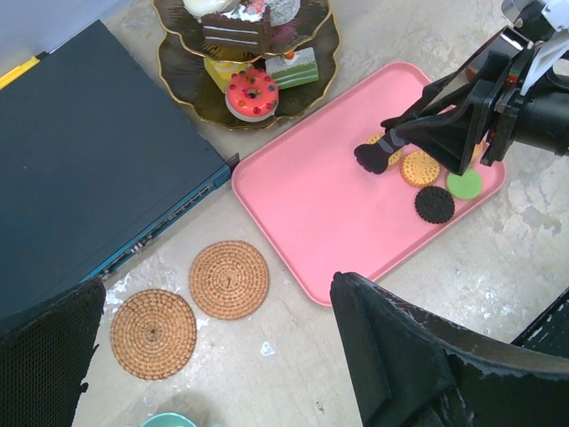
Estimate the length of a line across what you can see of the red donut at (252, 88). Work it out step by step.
Real span ≈ 6.6 cm
Opposite edges: (225, 94), (277, 94)
Span in pixels = 277 - 225 = 52 px
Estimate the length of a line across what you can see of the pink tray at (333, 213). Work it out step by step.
Real span ≈ 22.0 cm
Opposite edges: (320, 110), (418, 248)
Span in pixels = √((418 - 320)² + (248 - 110)²) = 169 px
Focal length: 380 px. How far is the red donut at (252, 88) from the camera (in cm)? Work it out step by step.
Distance = focal length · real span / span in pixels = 380 · 6.6 / 52 = 48.2 cm
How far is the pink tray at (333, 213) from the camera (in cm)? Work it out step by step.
Distance = focal length · real span / span in pixels = 380 · 22.0 / 169 = 49.5 cm
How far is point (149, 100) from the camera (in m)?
0.496
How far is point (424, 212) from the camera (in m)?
0.479
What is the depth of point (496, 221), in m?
0.478
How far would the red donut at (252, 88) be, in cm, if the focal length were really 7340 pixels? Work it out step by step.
Distance = focal length · real span / span in pixels = 7340 · 6.6 / 52 = 931.6 cm
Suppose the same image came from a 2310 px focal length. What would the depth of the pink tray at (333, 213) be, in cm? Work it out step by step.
Distance = focal length · real span / span in pixels = 2310 · 22.0 / 169 = 300.7 cm
